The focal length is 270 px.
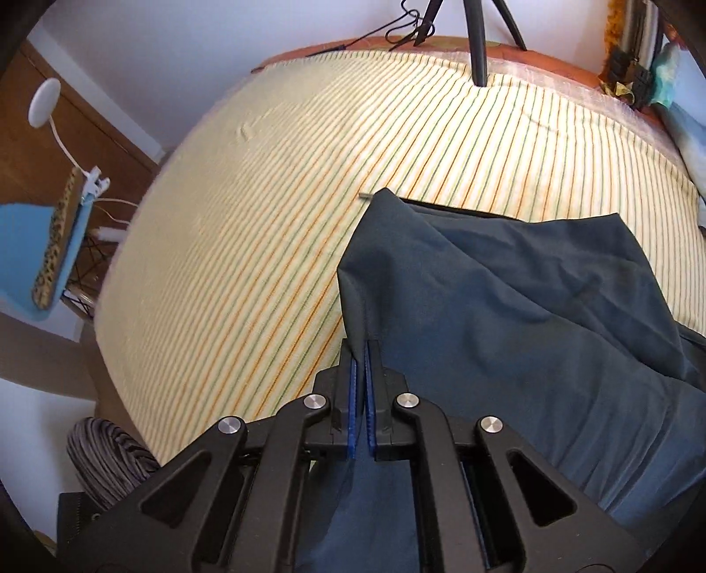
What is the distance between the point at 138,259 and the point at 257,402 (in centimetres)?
27.6

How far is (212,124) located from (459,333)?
1.499 ft

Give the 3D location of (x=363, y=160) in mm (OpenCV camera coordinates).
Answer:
(7, -97, 206)

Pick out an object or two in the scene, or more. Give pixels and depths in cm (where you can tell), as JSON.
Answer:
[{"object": "yellow striped bed sheet", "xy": [264, 198], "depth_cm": 22.5}, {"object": "black tripod", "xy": [478, 39]}, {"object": "dark navy cloth pants", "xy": [507, 308], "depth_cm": 13.0}]

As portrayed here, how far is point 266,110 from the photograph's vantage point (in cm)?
29.5

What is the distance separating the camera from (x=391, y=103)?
8.88 inches

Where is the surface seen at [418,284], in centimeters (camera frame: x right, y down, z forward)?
(3.3, 0.3, 13.9)

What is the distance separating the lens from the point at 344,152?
0.708 feet

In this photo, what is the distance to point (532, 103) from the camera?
18.2 centimetres

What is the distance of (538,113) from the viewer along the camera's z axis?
0.582 ft

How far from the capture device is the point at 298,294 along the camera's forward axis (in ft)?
0.59

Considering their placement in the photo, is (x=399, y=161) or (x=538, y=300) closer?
(x=538, y=300)

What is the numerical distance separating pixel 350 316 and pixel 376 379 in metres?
0.04

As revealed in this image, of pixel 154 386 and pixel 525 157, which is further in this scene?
pixel 154 386

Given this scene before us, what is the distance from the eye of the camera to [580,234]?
0.416 feet

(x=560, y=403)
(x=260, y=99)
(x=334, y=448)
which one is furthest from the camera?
(x=260, y=99)

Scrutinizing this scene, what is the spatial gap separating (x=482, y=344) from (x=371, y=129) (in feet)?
0.65

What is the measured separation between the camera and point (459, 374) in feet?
0.42
